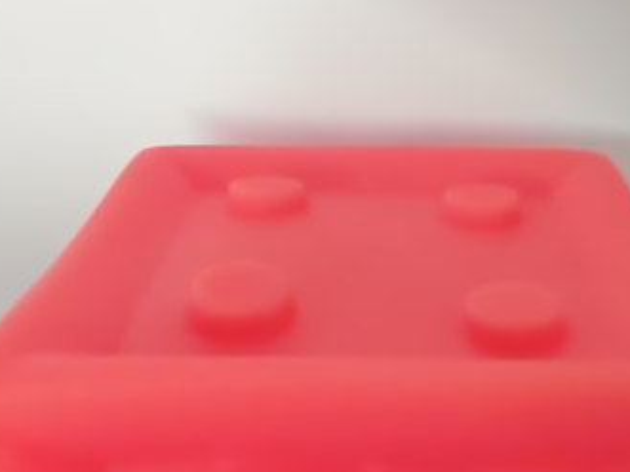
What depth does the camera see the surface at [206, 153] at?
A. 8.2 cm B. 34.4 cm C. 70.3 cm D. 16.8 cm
A
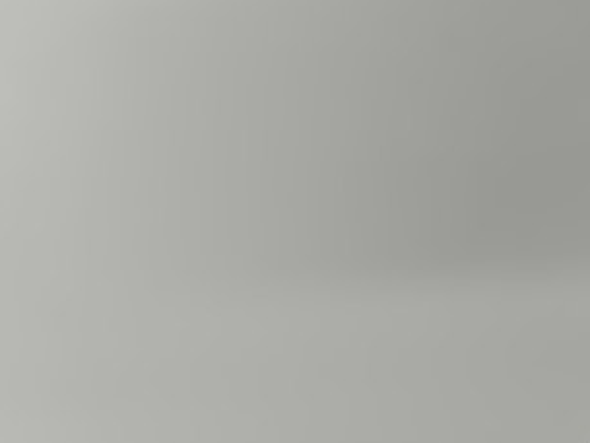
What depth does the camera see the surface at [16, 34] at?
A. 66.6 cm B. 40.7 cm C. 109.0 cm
B
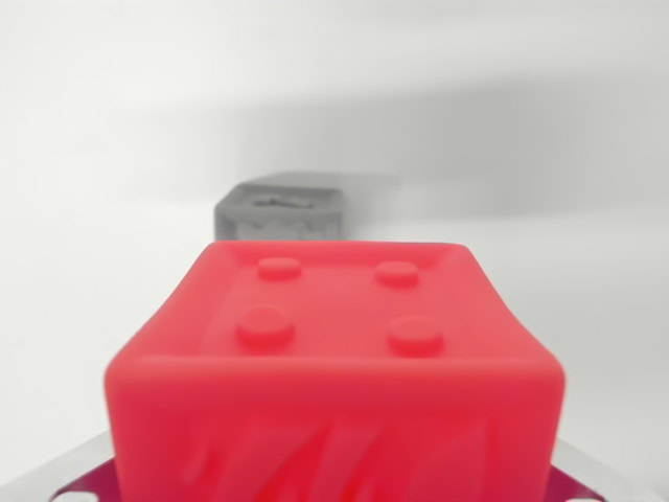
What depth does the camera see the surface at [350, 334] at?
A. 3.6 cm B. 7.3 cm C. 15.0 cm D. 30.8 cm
B
